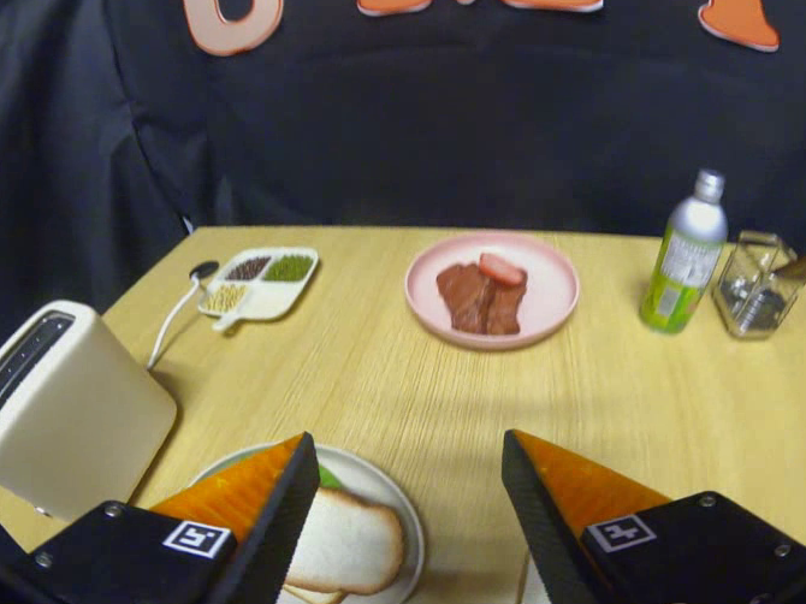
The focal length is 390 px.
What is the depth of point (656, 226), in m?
0.556
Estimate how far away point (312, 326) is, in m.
0.457
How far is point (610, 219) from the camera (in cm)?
57.9
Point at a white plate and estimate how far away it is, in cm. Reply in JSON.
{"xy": [399, 507], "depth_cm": 23.7}
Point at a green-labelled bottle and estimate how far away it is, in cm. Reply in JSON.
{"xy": [686, 254], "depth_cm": 30.3}
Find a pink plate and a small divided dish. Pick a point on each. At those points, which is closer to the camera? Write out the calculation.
Pink plate: at (549, 297), depth ≈ 44.4 cm
Small divided dish: at (261, 282), depth ≈ 52.5 cm
Compare the depths: 44.4 < 52.5
Answer: pink plate
